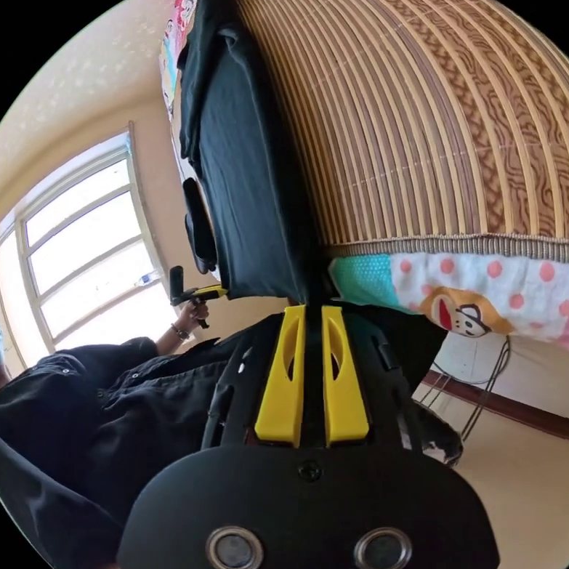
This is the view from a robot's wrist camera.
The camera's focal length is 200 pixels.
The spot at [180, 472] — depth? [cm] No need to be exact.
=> approx. 4 centimeters
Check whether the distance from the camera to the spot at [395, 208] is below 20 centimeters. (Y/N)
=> Y
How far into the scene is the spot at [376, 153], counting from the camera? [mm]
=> approx. 120 millimeters
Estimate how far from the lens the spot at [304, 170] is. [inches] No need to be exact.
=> approx. 7 inches
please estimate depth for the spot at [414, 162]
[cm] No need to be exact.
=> approx. 10 centimeters
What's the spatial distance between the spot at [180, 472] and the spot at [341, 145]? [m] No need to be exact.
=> approx. 0.21 meters
